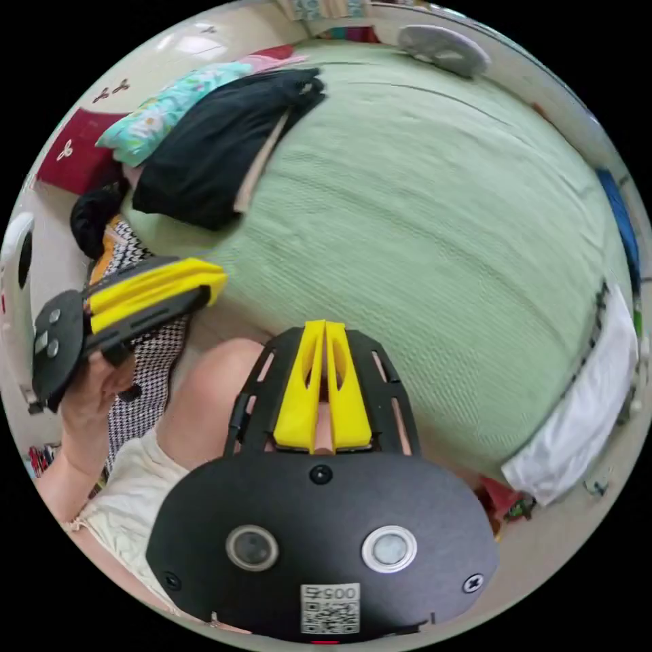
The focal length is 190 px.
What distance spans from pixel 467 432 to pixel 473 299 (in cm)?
17.8

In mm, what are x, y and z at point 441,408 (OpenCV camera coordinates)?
(142, 96, 198)

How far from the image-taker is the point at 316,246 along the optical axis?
9.01 inches

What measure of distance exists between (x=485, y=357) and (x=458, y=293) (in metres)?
0.090

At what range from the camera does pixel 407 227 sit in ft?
0.691

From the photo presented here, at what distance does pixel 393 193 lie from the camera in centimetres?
21.4

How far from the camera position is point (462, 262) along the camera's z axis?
198mm

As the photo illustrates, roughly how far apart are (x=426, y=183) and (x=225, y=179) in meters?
0.296

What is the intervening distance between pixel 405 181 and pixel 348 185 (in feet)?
0.282

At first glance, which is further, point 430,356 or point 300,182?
point 300,182

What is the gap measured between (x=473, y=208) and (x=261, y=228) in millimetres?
317

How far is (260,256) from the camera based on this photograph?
23.8cm

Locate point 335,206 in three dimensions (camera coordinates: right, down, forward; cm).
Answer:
(1.2, -16.9, 22.7)

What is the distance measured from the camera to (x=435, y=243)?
0.204m

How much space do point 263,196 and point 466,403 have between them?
413 millimetres

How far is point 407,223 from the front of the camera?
0.692ft

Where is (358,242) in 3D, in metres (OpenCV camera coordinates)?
(0.040, -0.110, 0.221)

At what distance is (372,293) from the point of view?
0.702ft

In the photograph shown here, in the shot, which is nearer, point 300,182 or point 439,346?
point 439,346

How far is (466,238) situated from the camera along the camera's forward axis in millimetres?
196
